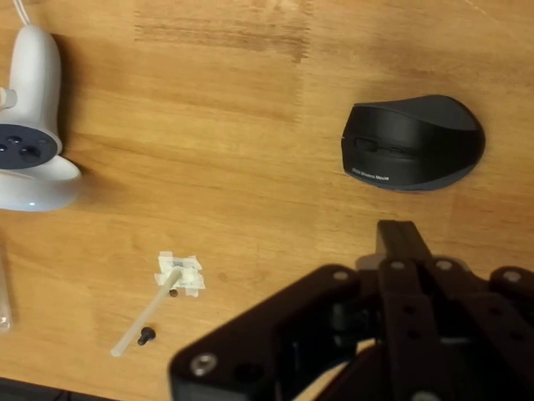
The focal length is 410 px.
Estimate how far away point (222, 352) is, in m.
0.089
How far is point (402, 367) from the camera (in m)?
0.076
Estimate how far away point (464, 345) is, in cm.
9.6
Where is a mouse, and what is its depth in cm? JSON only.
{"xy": [413, 141], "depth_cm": 28.0}
